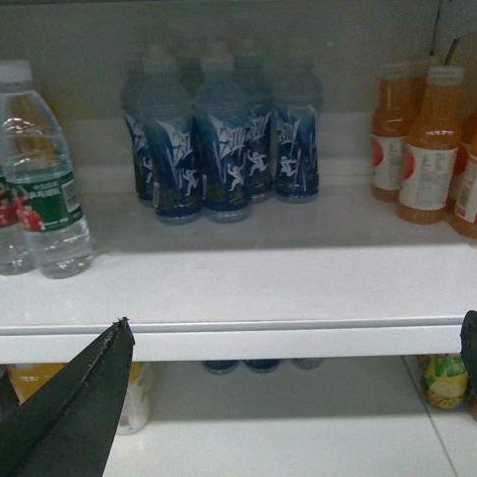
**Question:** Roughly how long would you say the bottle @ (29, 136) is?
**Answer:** Approx. 21.9 cm

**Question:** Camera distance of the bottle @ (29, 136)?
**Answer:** Approx. 37.5 cm

